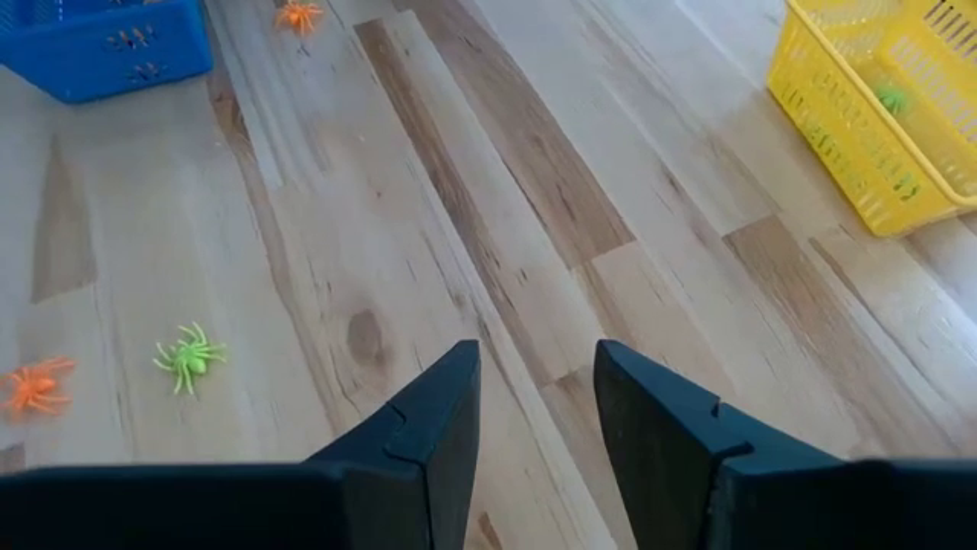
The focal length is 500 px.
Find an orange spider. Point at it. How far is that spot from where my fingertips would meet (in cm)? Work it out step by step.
Where the fingertips would meet: pixel (546, 359), depth ≈ 10.9 cm
Orange spider: pixel (32, 379), depth ≈ 23.2 cm
Forward = object depth - fingertip depth = 23.2 - 10.9 = 12.3 cm
Right of the fingertips ≈ -23.1 cm
Down from the fingertips ≈ 3.1 cm
Straight-line distance = √(forward² + right² + down²) = √(12.3² + (-23.1)² + 3.1²) = 26.4 cm
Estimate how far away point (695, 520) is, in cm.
6.5
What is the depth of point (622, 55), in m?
0.336
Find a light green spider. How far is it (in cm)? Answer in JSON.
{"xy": [188, 358], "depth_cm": 23.8}
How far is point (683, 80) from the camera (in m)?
0.327
